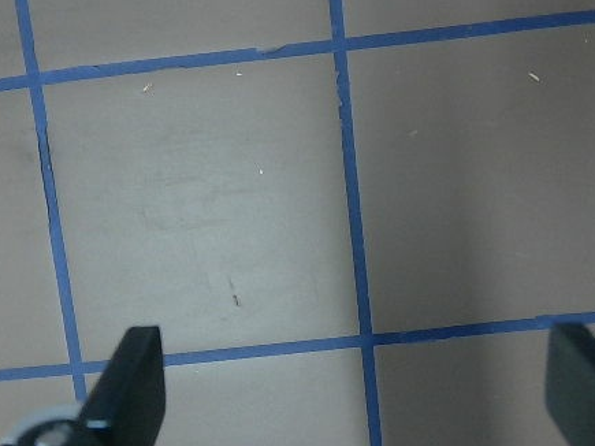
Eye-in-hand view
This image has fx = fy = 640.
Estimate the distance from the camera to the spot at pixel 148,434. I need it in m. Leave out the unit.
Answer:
0.134
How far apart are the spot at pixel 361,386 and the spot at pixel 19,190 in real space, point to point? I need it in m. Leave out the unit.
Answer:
0.321
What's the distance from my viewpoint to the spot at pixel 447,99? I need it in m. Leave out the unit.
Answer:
0.494
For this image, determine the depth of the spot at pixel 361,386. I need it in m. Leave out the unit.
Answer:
0.541
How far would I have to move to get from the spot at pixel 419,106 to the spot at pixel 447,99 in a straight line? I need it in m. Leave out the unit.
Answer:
0.023
